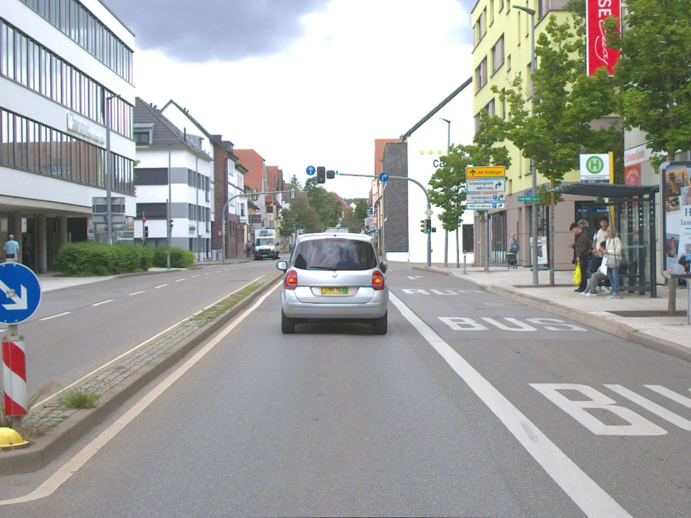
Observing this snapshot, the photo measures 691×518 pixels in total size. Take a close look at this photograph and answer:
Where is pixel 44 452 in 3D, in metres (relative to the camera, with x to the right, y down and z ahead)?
(-1.94, 1.24, 9.57)

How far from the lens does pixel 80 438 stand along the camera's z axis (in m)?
10.2

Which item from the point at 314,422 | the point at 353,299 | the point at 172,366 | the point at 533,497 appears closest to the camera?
the point at 533,497

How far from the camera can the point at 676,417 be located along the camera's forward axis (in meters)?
12.8

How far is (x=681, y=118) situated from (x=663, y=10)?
6.29 ft

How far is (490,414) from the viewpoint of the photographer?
12.8 m

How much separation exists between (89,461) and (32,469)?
0.58 m

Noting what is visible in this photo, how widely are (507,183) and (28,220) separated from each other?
836 inches

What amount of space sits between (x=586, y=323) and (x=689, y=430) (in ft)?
47.4

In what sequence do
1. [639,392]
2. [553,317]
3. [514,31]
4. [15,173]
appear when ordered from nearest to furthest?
[639,392], [553,317], [15,173], [514,31]

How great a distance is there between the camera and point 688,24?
2533 centimetres

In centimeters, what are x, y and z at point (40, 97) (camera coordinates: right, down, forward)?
(-1346, -708, 6549)

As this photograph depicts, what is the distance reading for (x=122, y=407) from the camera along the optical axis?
1238cm

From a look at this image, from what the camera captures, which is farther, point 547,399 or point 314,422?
point 547,399

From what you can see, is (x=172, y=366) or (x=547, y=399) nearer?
(x=547, y=399)

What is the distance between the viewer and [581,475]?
953 centimetres

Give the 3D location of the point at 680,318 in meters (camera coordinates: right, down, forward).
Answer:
(5.58, 0.99, 24.54)

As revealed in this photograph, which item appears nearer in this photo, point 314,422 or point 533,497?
point 533,497

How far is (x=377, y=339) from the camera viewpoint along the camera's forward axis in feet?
70.8

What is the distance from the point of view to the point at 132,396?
513 inches

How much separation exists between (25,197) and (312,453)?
1803 inches

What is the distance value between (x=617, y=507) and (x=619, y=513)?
218mm

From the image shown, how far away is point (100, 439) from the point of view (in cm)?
1088
